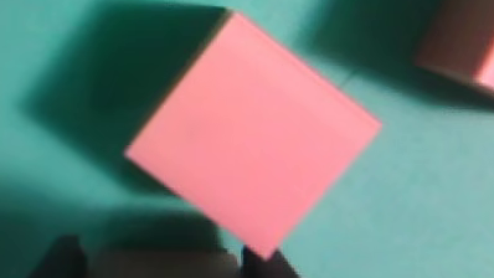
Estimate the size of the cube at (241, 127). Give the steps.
Actual size ≈ 3.0 cm
Edge pixels: (179, 81), (326, 190)
Size in the image = sqrt((326 - 179)^2 + (190 - 81)^2) = 183 px
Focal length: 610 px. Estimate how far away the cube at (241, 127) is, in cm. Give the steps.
Distance = focal length * actual size / size in the image = 610 * 3.0 / 183 = 10.0 cm
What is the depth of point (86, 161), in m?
0.135
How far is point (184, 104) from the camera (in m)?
0.100
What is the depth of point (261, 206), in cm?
10.2
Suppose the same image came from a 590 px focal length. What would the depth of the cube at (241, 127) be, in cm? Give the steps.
Distance = focal length * actual size / size in the image = 590 * 3.0 / 183 = 9.7 cm
